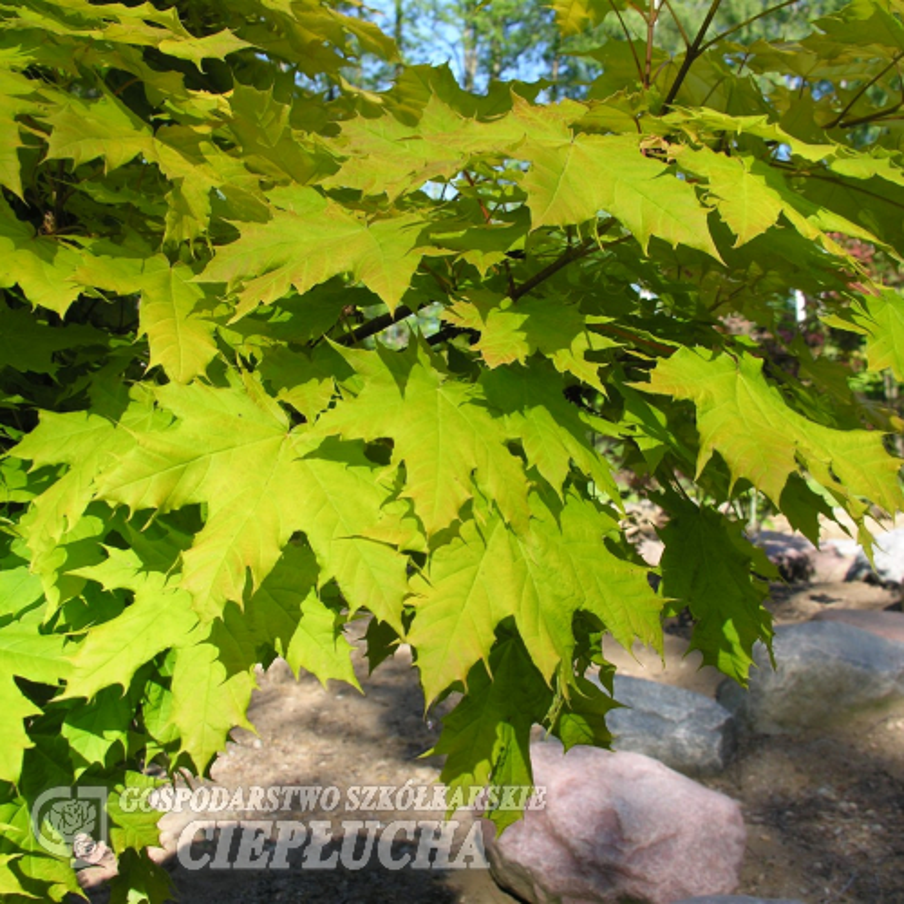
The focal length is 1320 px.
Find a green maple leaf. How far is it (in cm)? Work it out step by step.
Pixel: (257, 496)
Opposite edges: (138, 434), (402, 575)
Size in pixels = sqrt((402 - 138)^2 + (575 - 434)^2) = 299 px
Real size ≈ 15.9 cm
Depth = focal length * real size / size in pixels = 1320 * 15.9 / 299 = 70.2 cm
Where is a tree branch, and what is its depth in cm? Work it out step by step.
Pixel: (512, 295)
Opposite edges: (339, 342), (628, 237)
Size in pixels = sqrt((628 - 339)^2 + (342 - 237)^2) = 307 px
Real size ≈ 19.5 cm
Depth = focal length * real size / size in pixels = 1320 * 19.5 / 307 = 83.8 cm
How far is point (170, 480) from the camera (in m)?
0.70
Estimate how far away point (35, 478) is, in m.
0.81
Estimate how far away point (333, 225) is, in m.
0.72
